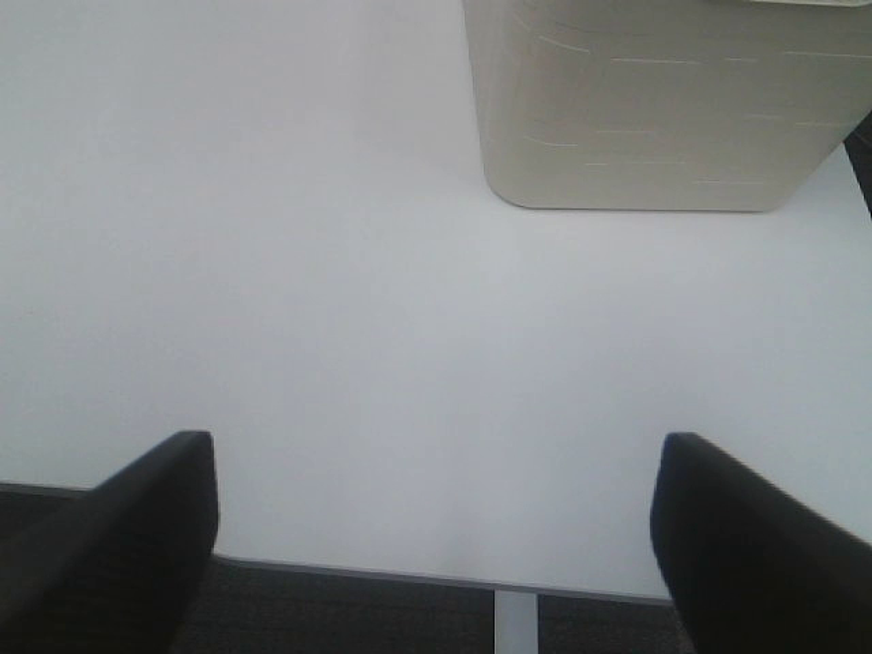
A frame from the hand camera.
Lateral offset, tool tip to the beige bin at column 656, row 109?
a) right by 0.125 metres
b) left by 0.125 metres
a
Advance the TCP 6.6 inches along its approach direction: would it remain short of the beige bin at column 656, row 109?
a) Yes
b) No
a
